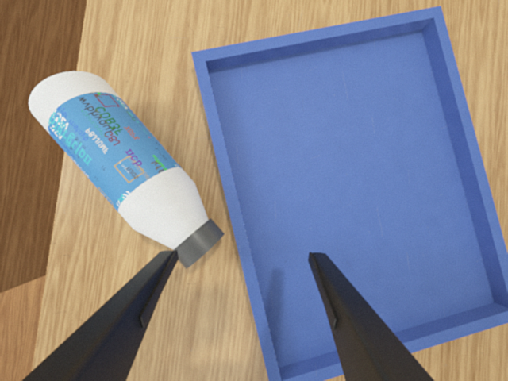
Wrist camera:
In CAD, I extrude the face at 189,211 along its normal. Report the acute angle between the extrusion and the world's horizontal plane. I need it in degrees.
45°
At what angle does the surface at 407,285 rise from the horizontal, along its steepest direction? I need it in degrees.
0°
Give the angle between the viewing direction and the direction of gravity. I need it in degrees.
4°
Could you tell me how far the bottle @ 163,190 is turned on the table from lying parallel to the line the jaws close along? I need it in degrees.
48°
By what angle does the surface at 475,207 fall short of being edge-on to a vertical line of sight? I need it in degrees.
0°
